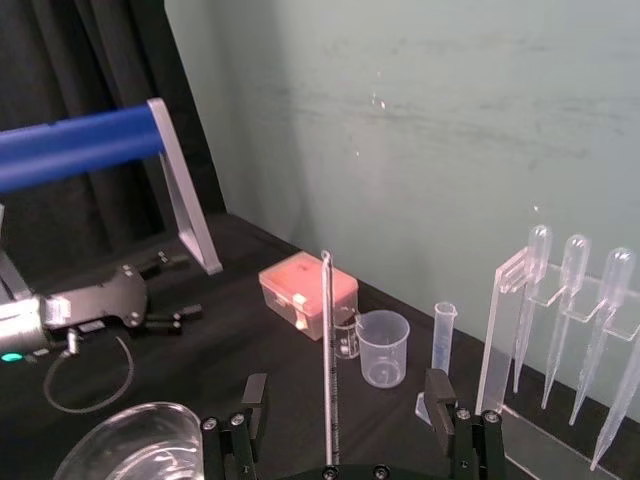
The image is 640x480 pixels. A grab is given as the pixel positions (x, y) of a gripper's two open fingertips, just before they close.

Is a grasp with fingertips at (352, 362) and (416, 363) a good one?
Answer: Yes

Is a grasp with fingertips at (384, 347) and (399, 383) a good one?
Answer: Yes

